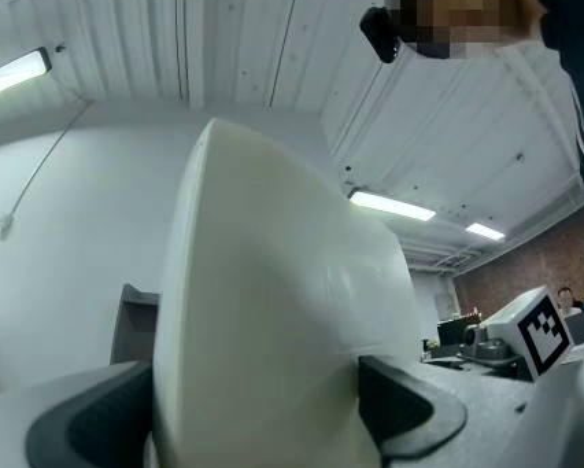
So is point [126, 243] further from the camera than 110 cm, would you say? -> no
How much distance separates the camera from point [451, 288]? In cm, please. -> 497.4 cm.
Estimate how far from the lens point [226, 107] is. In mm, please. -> It's 1478 mm away.
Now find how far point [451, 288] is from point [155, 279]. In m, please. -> Just about 6.673 m.
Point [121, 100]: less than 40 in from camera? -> no
